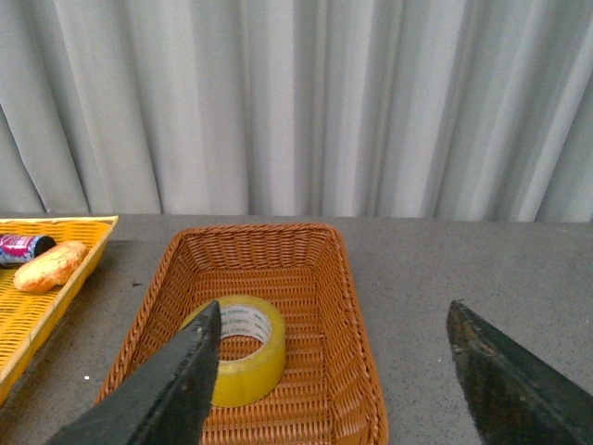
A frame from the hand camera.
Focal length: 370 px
tape visible? Reply YES or NO.
=> YES
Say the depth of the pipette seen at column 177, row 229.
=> pipette not visible
Tell me how far into the scene pixel column 192, row 70 sits, measured from the camera.
=> 58.3 centimeters
brown basket visible? Reply YES or NO.
=> YES
Depth of pixel column 35, row 255 from the viewer?
=> 54.1 centimeters
